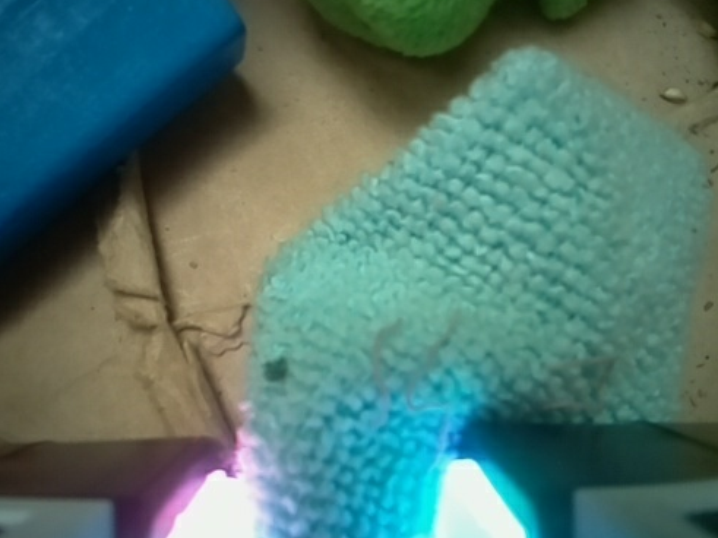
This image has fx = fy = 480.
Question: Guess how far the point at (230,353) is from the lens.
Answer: roughly 7.1 centimeters

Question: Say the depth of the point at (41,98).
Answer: roughly 5.9 centimeters

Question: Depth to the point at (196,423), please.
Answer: roughly 6.8 centimeters

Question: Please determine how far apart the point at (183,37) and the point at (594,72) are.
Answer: roughly 6.5 centimeters

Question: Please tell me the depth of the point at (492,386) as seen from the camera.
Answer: roughly 6.3 centimeters

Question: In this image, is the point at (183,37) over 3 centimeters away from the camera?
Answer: yes

